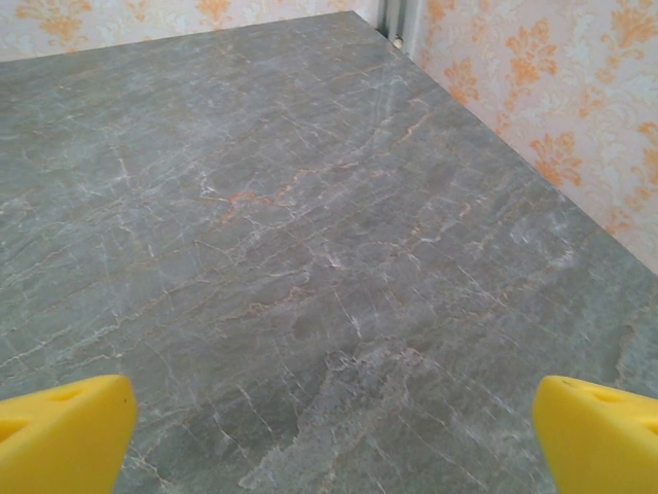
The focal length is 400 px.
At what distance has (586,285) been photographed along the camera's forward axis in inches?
8.78

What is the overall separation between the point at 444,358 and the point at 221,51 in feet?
1.160

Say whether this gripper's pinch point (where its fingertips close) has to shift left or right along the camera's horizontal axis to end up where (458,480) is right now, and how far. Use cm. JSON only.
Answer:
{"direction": "right", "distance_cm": 5.0}

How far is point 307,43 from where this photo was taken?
40.8cm

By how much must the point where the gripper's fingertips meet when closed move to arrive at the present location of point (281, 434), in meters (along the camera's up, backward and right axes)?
(-0.046, -0.077, -0.023)

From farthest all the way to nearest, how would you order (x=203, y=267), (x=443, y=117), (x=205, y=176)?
(x=443, y=117)
(x=205, y=176)
(x=203, y=267)

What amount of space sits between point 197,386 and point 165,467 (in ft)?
0.111

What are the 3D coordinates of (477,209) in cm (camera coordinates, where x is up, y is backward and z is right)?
(2.2, -26.0, 9.4)

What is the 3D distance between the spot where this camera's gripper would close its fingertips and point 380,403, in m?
0.096

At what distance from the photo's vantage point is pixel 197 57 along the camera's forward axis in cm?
38.4

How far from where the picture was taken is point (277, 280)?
0.221 meters

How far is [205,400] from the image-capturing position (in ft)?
0.586

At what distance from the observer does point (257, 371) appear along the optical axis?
0.188 metres

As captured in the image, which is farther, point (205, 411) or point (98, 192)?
point (98, 192)

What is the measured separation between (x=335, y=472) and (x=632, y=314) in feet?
0.575

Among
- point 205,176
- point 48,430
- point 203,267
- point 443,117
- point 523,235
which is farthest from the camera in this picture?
point 443,117

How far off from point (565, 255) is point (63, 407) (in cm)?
25.0

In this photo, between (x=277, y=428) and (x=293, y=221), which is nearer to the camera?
(x=277, y=428)

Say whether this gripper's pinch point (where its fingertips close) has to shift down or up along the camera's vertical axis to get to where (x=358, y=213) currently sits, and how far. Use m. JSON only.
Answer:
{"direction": "up", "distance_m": 0.054}

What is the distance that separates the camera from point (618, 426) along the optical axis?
6.8cm

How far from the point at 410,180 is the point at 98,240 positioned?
20.1cm

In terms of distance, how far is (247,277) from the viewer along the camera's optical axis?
22.2cm

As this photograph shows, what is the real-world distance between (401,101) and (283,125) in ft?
0.343

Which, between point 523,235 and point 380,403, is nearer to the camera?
point 380,403

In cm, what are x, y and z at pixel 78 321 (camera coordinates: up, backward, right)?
(-3.9, -20.2, -12.9)

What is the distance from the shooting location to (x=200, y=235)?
24.1 cm

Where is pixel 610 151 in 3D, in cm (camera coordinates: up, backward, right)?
(6.7, -29.0, 20.2)
